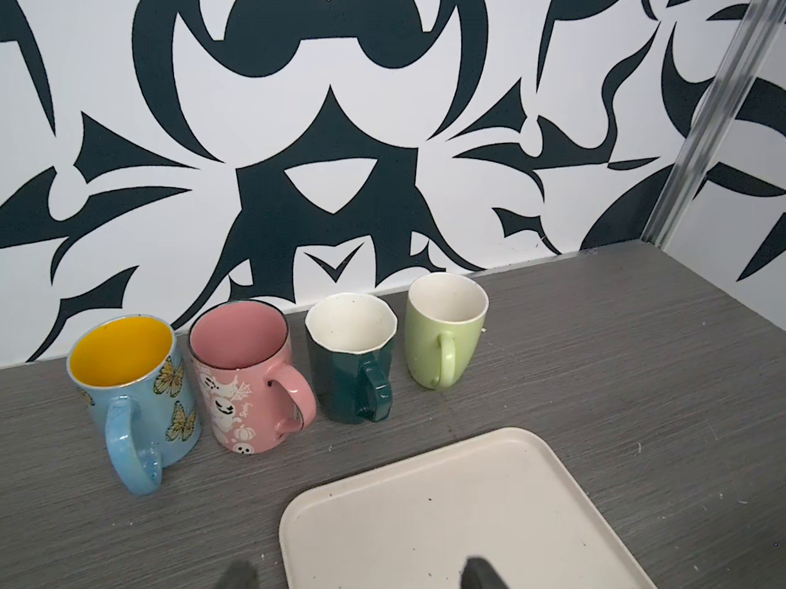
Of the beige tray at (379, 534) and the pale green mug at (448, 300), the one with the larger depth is the pale green mug.
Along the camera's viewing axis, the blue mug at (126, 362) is 398 millimetres out.
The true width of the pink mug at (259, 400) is 82 millimetres.
